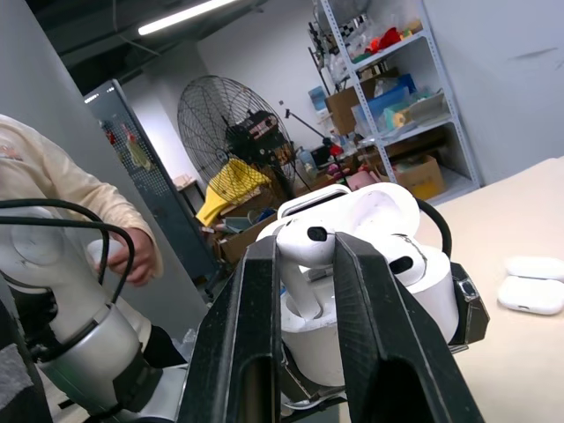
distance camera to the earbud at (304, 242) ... 9.6 centimeters
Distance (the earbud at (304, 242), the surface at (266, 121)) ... 115.6 centimeters
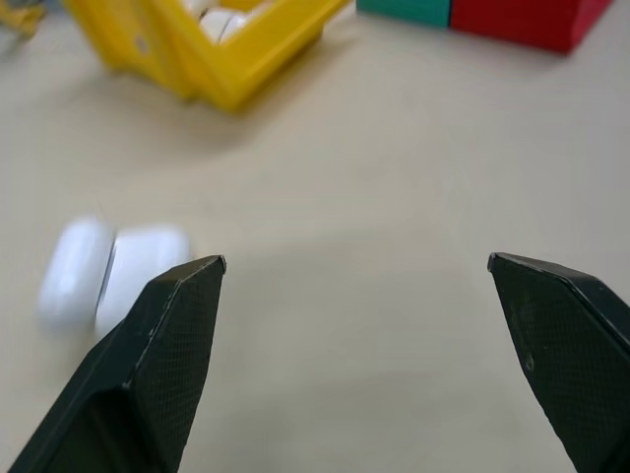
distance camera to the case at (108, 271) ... 14.8 centimeters
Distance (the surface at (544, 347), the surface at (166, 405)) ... 7.3 centimeters
